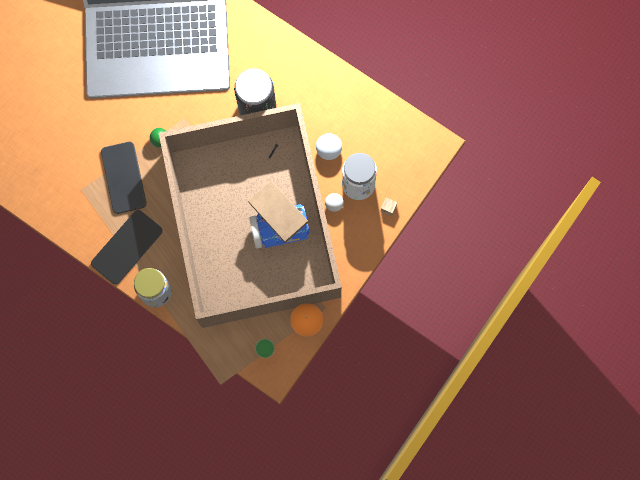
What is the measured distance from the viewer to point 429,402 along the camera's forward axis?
348.3cm

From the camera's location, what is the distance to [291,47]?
2816 mm

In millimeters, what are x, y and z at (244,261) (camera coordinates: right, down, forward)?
(-160, 46, 2709)

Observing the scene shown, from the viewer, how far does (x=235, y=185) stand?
2.746 m

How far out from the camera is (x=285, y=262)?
8.884 ft

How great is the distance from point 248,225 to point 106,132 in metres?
0.376

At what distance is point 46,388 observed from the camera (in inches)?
137.87

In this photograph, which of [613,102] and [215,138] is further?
[613,102]

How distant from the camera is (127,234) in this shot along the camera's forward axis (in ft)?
8.922

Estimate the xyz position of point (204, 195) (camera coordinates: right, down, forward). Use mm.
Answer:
(-248, -96, 2742)

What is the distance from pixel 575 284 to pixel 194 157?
129.4 centimetres

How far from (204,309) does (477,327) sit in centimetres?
108.2

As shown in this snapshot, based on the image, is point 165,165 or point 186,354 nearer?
point 165,165

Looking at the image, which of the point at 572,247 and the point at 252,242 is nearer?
the point at 252,242

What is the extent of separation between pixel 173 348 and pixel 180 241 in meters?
0.976

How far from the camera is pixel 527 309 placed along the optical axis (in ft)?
11.598

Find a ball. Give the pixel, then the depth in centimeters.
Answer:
(334, 202), 269.8 centimeters

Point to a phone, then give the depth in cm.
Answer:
(123, 177), 274.7 cm

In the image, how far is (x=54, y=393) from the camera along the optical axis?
349.9 centimetres
